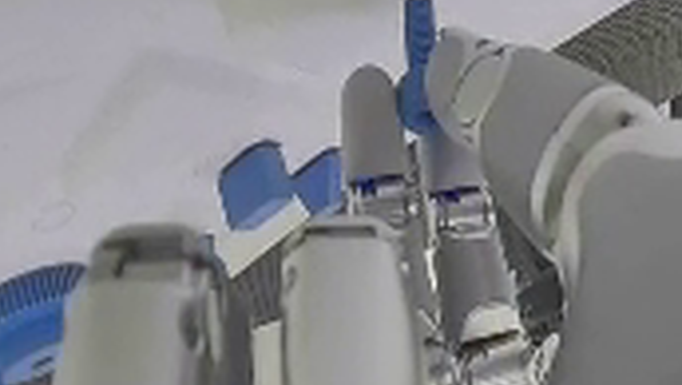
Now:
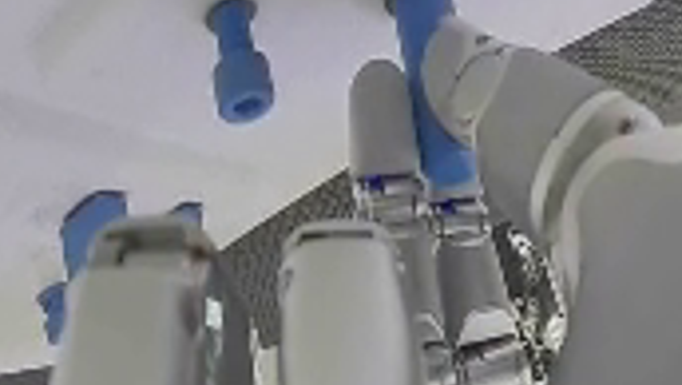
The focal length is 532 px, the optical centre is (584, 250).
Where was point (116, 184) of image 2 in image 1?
[276, 135]
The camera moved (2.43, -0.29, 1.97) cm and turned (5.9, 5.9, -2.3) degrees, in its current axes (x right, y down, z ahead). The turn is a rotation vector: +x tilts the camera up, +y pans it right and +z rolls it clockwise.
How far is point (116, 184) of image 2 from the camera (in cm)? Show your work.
In image 1: (276, 135)
Lens distortion: too large to triangulate
Depth ≈ 12.1 cm
